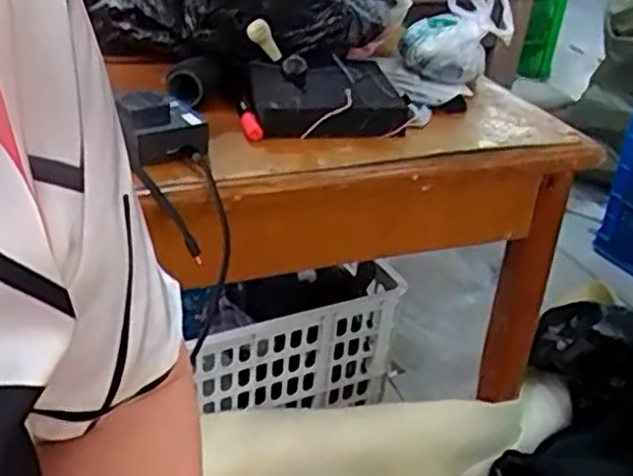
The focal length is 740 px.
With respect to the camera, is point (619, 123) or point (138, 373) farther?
point (619, 123)

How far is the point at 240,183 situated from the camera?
25.82 inches

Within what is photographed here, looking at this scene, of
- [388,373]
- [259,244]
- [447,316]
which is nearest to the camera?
[259,244]

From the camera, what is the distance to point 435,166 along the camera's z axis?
71.8cm

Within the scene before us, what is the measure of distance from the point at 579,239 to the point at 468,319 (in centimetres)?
61.4

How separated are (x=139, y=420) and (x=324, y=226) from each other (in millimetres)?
428

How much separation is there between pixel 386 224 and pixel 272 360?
36.3cm

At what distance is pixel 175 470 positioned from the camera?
1.179 ft

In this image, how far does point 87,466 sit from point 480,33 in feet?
2.314

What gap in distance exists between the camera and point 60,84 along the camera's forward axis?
237mm

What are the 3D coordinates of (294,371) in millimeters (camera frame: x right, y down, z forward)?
(-31, 189, 1044)

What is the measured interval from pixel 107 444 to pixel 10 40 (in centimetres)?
20.3

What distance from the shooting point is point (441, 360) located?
4.007 ft

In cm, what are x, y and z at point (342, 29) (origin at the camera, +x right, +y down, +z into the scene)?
(2.9, -22.8, 80.6)

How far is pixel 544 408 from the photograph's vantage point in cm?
114.2

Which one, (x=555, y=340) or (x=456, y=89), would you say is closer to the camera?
(x=456, y=89)

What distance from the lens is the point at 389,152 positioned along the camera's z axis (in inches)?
29.56

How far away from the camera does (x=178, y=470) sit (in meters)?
0.361

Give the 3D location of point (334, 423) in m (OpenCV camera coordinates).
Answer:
(0.025, 0.259, 1.026)

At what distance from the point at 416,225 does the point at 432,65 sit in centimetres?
23.6

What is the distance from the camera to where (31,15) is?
22.8 centimetres

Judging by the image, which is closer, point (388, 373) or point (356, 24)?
point (356, 24)

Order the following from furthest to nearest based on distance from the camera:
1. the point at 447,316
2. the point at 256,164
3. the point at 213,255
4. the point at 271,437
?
the point at 447,316, the point at 271,437, the point at 256,164, the point at 213,255
